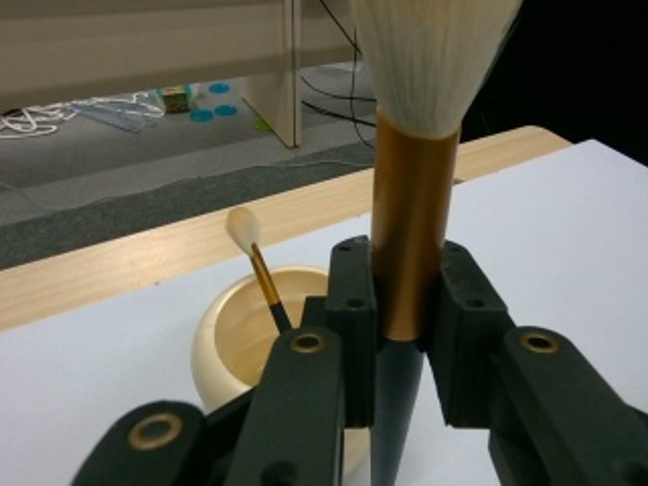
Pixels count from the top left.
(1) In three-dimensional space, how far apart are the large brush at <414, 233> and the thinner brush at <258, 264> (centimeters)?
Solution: Approximately 16.9 centimeters.
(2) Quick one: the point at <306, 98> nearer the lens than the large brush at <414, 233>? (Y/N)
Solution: N.
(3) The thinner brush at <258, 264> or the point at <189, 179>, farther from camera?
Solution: The more distant is the point at <189, 179>.
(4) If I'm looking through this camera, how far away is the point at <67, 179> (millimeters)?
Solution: It's roughly 1622 millimeters from the lens.
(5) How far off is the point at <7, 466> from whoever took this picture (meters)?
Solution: I'd say 0.266 meters.
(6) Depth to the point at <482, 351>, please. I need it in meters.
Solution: It's 0.077 meters away.
